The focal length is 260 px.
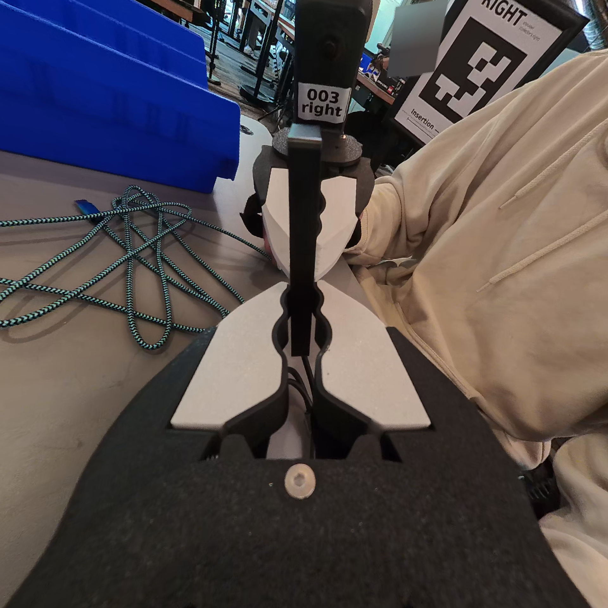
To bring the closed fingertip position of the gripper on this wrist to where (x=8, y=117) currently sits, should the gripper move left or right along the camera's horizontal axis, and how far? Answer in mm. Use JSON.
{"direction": "left", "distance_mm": 224}

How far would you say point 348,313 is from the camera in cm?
10.2

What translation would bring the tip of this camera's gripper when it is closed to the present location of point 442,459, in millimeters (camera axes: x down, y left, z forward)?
(44, -32, -87)

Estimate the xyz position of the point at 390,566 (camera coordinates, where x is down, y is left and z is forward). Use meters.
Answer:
(0.041, -0.013, 0.039)

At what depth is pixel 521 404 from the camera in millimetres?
341

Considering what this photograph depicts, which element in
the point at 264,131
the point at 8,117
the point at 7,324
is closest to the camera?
the point at 7,324

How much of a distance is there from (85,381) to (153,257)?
108 millimetres

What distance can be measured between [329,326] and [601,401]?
0.396 m

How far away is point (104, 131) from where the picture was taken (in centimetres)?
21.9

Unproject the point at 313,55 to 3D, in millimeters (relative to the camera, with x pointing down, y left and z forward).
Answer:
(-163, -6, 167)

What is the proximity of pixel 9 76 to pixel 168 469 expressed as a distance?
11.28 inches

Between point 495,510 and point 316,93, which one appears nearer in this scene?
point 495,510

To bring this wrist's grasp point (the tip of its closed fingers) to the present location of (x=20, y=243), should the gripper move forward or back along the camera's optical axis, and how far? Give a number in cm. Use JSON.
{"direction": "forward", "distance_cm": 2.9}

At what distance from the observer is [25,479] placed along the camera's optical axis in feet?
0.366

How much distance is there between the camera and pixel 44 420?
126 mm

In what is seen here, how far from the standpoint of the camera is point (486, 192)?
36.9 cm

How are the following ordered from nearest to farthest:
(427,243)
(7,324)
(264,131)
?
1. (7,324)
2. (427,243)
3. (264,131)

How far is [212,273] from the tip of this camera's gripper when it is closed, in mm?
120

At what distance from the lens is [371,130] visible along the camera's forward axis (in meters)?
2.181

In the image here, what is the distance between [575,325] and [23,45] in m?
0.548

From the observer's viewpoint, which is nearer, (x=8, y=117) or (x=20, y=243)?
(x=20, y=243)

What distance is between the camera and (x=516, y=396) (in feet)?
1.123

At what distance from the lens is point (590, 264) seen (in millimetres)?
282

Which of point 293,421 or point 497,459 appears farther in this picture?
point 293,421

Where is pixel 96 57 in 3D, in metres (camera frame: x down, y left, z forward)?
(-0.173, 0.146, 0.179)

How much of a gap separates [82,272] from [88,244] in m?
0.029

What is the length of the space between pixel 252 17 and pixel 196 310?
564.6 cm
